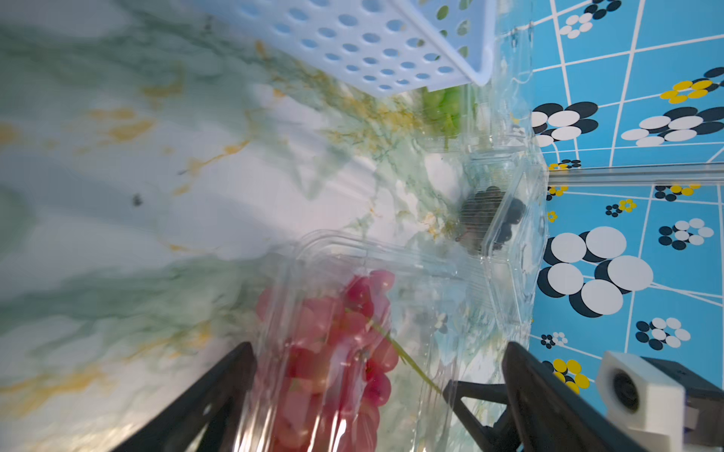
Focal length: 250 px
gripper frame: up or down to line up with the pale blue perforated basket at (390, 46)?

Up

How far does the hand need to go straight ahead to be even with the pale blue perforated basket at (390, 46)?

8.6 centimeters

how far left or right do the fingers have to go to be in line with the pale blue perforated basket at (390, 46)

Right by 0.8 centimeters

